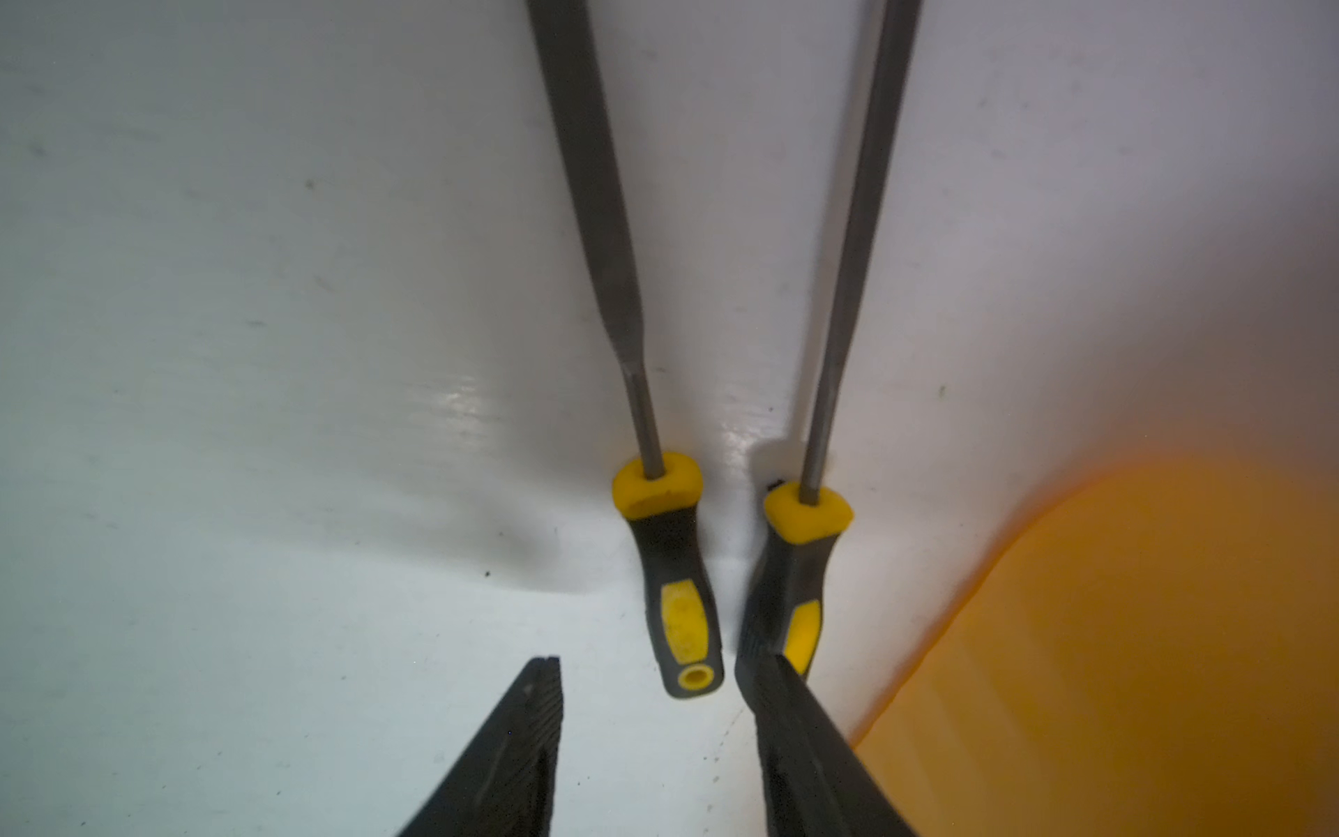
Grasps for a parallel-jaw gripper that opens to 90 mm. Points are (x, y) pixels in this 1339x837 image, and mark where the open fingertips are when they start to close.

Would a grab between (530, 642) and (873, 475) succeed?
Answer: No

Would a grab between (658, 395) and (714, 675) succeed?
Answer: Yes

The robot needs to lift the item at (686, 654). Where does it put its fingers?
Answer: [[576, 531], [746, 435]]

